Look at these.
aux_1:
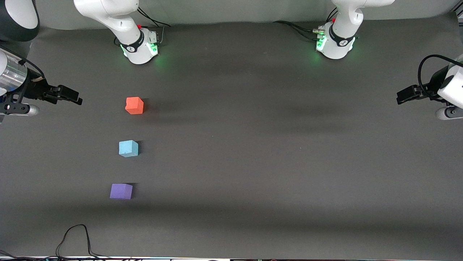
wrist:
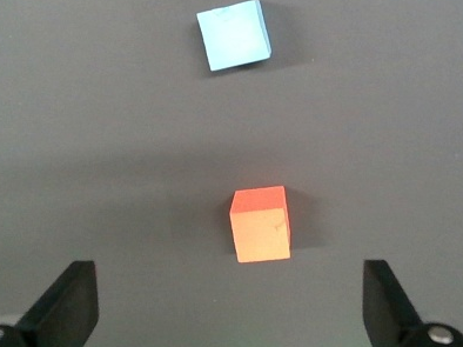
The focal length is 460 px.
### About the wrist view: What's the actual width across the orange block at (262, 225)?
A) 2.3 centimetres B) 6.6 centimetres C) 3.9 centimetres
B

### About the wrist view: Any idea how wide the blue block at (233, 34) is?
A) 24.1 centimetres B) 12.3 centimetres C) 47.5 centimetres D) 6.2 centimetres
D

